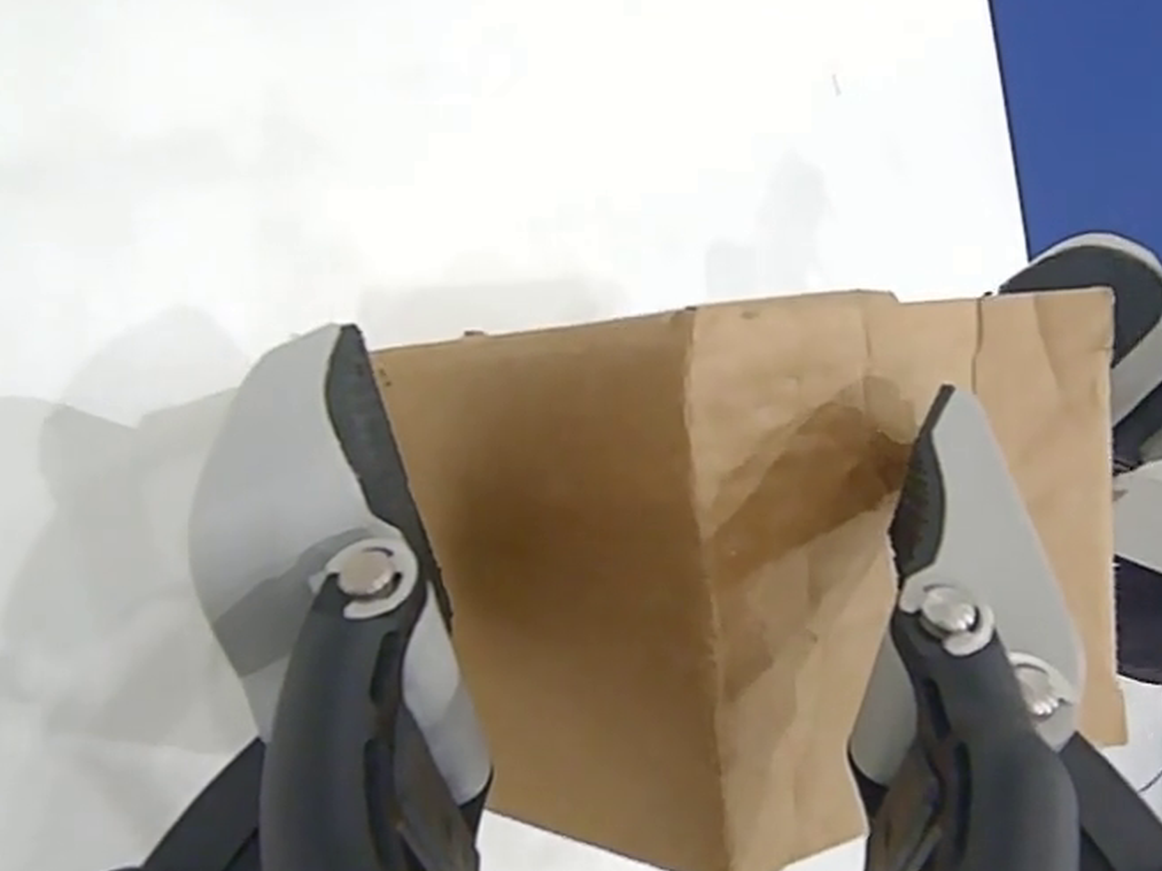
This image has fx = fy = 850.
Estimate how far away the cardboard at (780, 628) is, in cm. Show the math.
True span ≈ 8.1 cm
Edges: (737, 303), (811, 855)
Span in the image = √((811 - 737)² + (855 - 303)²) = 557 px
Distance from the camera = focal length × true span / span in the image = 850 × 8.1 / 557 = 12.4 cm
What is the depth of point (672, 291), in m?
0.252
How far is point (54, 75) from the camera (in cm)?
12.0
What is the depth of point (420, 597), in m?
0.086
